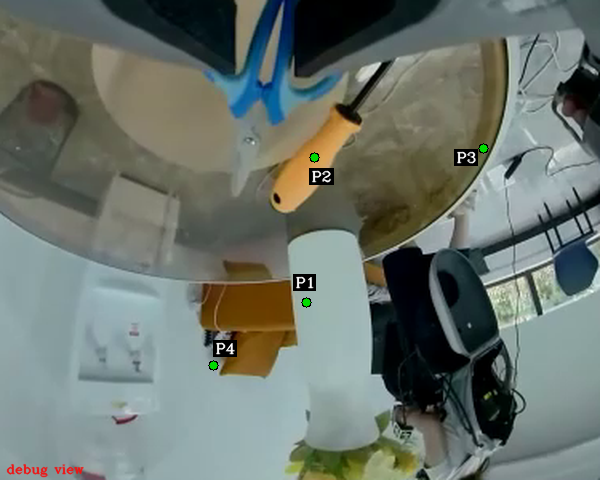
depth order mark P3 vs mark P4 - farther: mark P4
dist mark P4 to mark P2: 142.7 cm
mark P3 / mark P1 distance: 23.7 cm
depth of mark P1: 27.7 cm
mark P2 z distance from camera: 14.4 cm
